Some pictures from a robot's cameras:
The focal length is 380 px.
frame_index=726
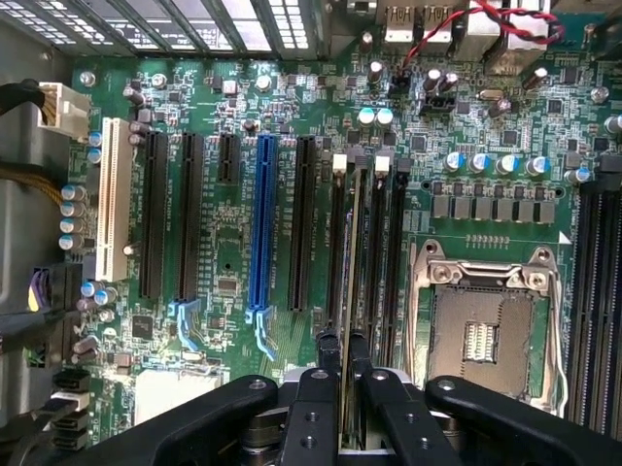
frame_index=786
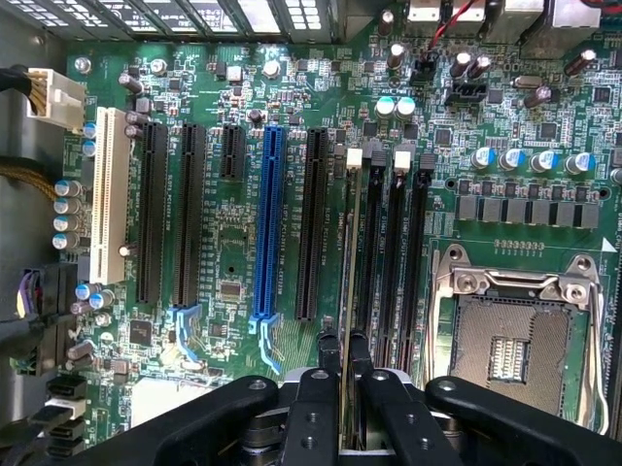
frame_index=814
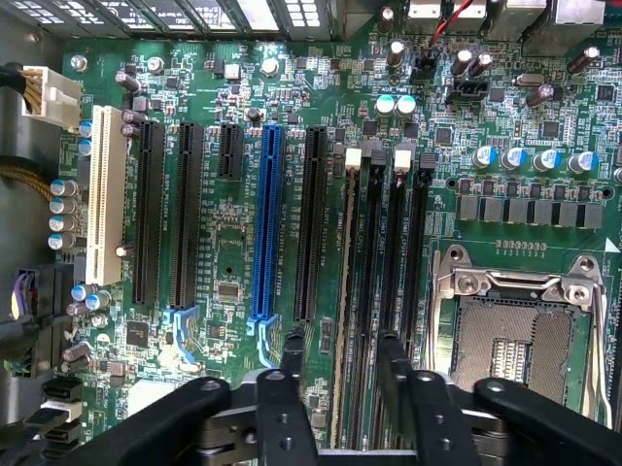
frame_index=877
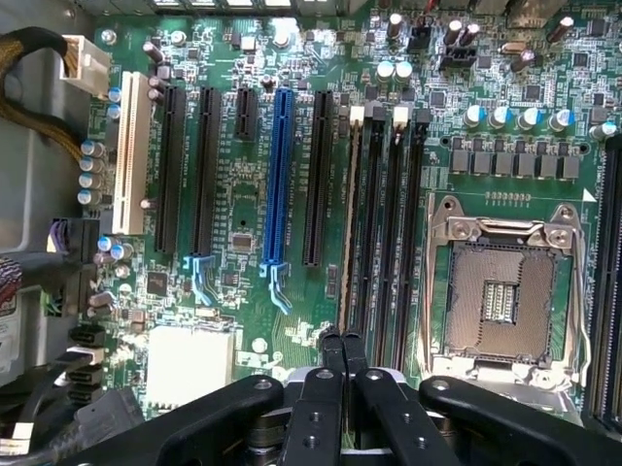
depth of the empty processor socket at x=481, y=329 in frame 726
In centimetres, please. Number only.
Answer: 19.6
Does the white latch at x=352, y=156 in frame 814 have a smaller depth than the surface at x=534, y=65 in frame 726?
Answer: Yes
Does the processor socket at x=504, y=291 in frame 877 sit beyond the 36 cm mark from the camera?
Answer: No
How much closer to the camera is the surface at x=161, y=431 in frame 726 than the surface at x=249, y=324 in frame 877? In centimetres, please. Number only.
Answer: 12.8
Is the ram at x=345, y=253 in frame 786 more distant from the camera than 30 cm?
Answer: No
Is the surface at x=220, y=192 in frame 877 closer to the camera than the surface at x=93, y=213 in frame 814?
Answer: No
